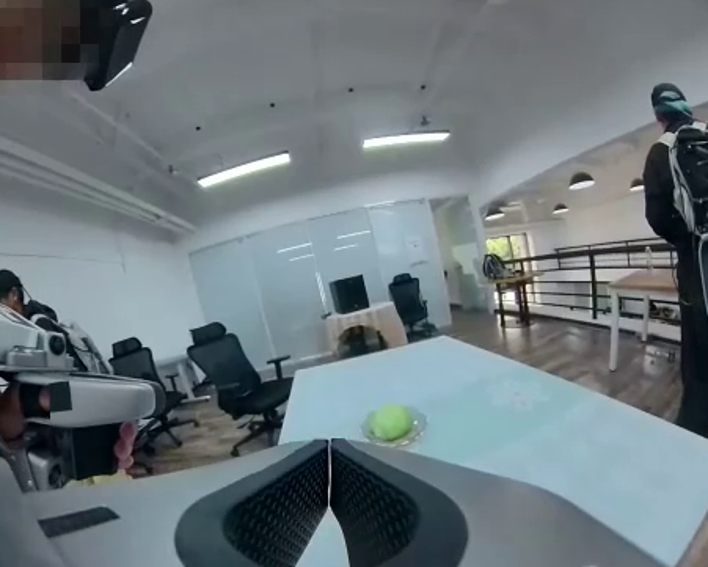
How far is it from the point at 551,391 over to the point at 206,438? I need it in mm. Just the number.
2581
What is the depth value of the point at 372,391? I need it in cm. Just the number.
75.4
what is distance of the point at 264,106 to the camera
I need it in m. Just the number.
2.735
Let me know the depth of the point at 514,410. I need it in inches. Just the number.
18.6
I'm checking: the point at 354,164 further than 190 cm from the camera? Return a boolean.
true
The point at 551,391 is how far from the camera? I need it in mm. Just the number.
489
